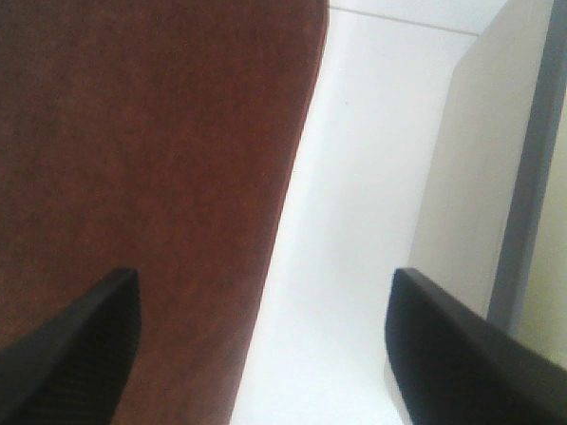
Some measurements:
sideways move to the towel at column 122, row 159 - 0.113 m left
jaw tips to the towel at column 122, row 159 forward along the gripper's pointing direction - 0.281 m
